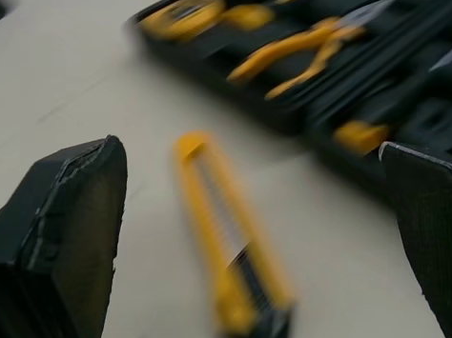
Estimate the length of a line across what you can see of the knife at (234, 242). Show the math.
Actual size ≈ 3.6 cm
Edge pixels: (201, 251), (265, 234)
Size in pixels = √((265 − 201)² + (251 − 234)²) = 66 px
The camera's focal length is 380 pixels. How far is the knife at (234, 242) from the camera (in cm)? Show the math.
Depth = focal length × actual size ÷ size in pixels = 380 × 3.6 ÷ 66 = 20.7 cm
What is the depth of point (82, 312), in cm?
6.6
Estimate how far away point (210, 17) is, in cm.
31.2
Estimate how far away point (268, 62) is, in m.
0.263
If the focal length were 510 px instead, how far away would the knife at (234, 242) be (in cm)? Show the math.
Depth = focal length × actual size ÷ size in pixels = 510 × 3.6 ÷ 66 = 27.8 cm
